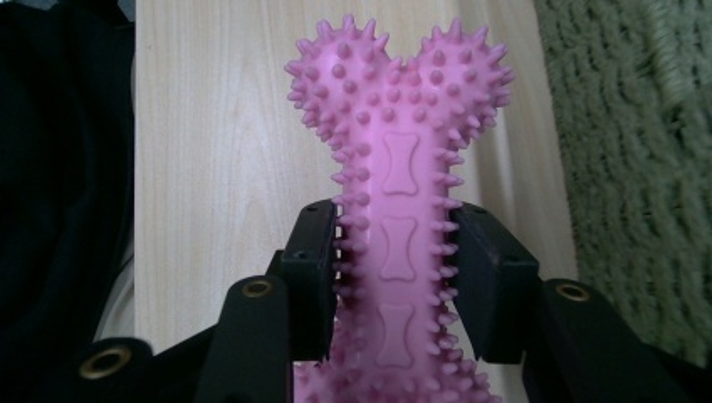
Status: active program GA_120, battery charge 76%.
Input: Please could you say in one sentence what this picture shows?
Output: The picture shows a pink, spiky, bone-shaped toy between black gripper fingers, above a light wood-grain surface.
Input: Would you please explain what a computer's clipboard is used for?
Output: It temporarily holds copied or cut content so that it can be pasted elsewhere.
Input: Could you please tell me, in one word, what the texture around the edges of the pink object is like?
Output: Spiky
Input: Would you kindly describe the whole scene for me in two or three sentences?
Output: A pink, bone-shaped toy covered in little spikes sits between the two black fingers of a gripper. Behind it is a pale surface with a wood grain. There is dark fabric on the left and a green, textured material on the right.
Input: Measure how far pixel [387, 326] and the pink spiky bone-shaped toy seen at [395, 178] are from each other. No need to be exact. Don't use digits.
Output: Three centimetres.
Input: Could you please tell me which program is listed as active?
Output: Program GA_120
